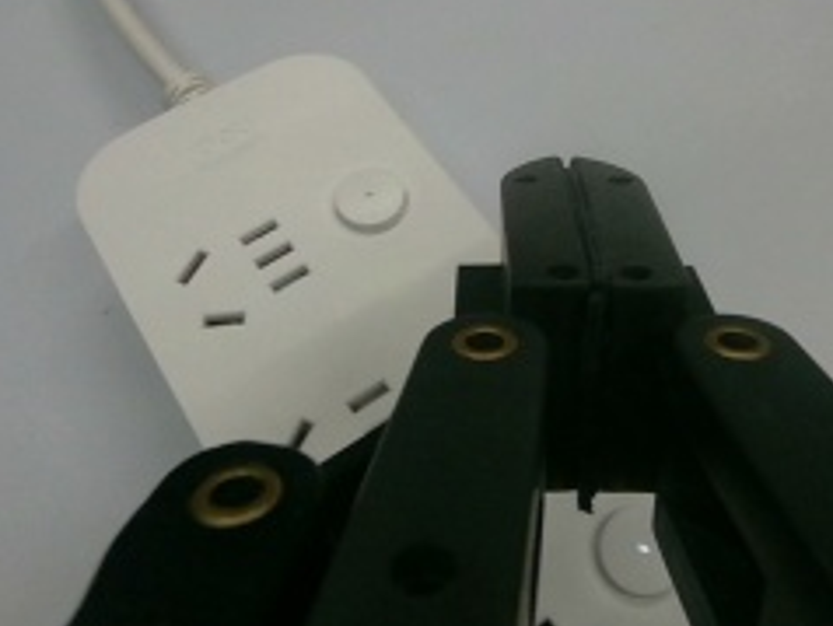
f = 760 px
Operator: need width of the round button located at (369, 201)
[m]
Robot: Width-wise, the round button located at (369, 201) comes in at 0.015 m.
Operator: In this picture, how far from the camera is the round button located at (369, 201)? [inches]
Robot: The round button located at (369, 201) lies at roughly 6.1 in from the camera.
